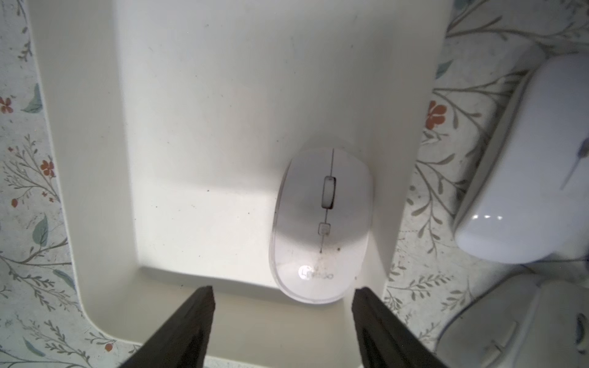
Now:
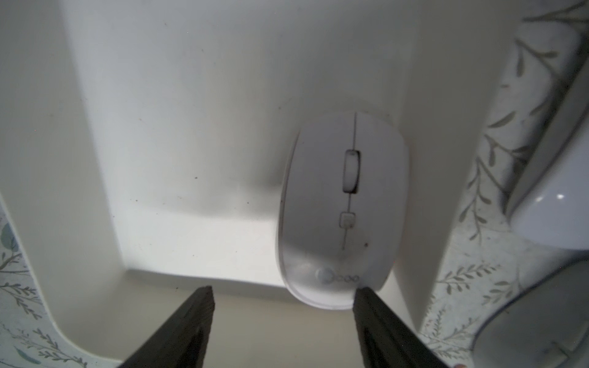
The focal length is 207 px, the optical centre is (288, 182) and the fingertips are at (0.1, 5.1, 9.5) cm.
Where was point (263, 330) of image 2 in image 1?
[256, 324]
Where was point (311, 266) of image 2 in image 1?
[296, 264]
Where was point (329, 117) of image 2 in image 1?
[313, 150]
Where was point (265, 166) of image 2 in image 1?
[264, 184]
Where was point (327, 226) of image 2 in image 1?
[308, 233]
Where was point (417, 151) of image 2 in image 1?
[380, 180]
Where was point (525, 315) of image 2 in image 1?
[473, 319]
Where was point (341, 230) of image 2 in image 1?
[319, 236]
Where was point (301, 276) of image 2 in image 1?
[288, 273]
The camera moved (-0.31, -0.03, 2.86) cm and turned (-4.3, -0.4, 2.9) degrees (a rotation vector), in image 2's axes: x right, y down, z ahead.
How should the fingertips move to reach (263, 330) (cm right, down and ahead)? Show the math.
Match in image 1: (256, 324)
Lens distortion: small
Corrected for the turn = (256, 324) rotated by (4.3, 0.4, -2.9) degrees = (265, 303)
Disparity in y = 303 − 330 = -27 px
Pixels from centre = 303 − 182 = 121 px
Depth = (focal length × move down − pixels from centre × move ahead) ÷ disparity = (207 × (-0.03) − 121 × 2.86) ÷ (-27) = (-6.21 − 346.06) ÷ (-27) = -352.27 ÷ (-27) = 13.0 cm
Right of the camera ≈ -1.5 cm
Down from the camera ≈ 8.7 cm
Offset = (right, down, depth) − fingertips = (-1.5, 8.7, 13.0) − (0.1, 5.1, 9.5) = (-1.6, 3.6, 3.5) cm
Is that point where the fingertips would close? no
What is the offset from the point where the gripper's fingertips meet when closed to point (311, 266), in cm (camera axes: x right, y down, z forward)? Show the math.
Match in image 1: (296, 264)
Lens distortion: small
Corrected for the turn = (296, 264) rotated by (4.3, 0.4, -2.9) degrees = (301, 246)
Disparity in y = 246 − 266 = -20 px
Pixels from centre = 246 − 182 = 64 px
Depth = (focal length × move down − pixels from centre × move ahead) ÷ disparity = (207 × (-0.03) − 64 × 2.86) ÷ (-20) = (-6.21 − 183.04) ÷ (-20) = -189.25 ÷ (-20) = 9.5 cm
Right of the camera ≈ 1.1 cm
Down from the camera ≈ 3.6 cm
Offset = (right, down, depth) − fingertips = (1.1, 3.6, 9.5) − (0.1, 5.1, 9.5) = (1.0, -1.5, 0.0) cm
Is that point where the fingertips would close? maybe
